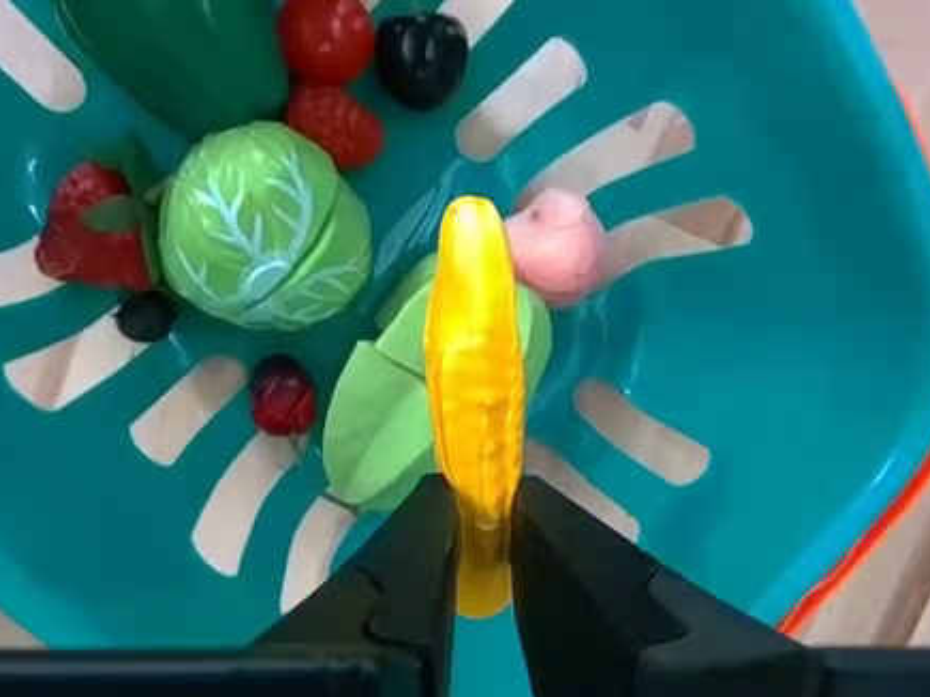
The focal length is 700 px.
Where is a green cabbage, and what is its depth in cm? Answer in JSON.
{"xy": [266, 225], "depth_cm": 15.1}
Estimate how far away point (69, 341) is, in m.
0.182
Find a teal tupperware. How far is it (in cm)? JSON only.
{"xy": [854, 321], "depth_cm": 14.6}
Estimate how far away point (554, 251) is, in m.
0.185
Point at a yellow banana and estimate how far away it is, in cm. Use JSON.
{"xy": [471, 396], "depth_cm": 10.0}
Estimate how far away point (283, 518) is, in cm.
19.7
